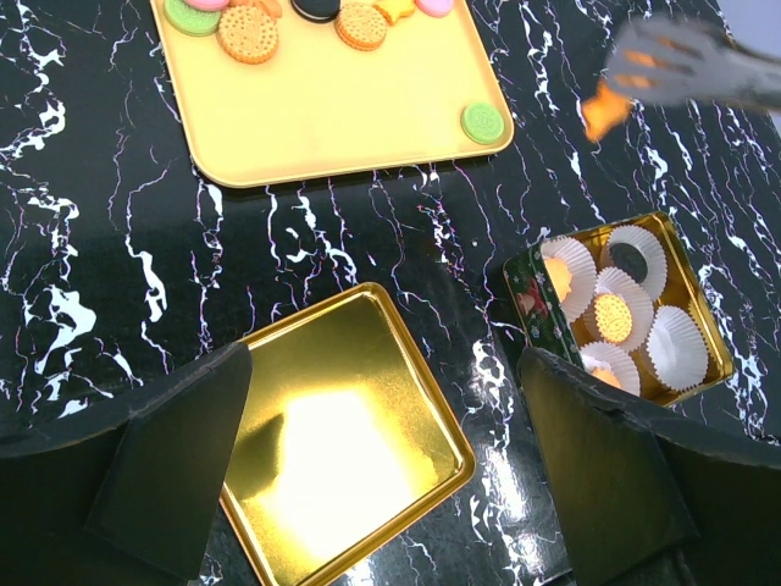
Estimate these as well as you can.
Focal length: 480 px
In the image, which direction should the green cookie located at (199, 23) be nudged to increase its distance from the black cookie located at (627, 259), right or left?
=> Left
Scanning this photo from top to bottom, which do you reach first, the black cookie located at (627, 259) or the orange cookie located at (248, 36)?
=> The orange cookie
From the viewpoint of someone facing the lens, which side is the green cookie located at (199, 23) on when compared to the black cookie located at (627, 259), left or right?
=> Right
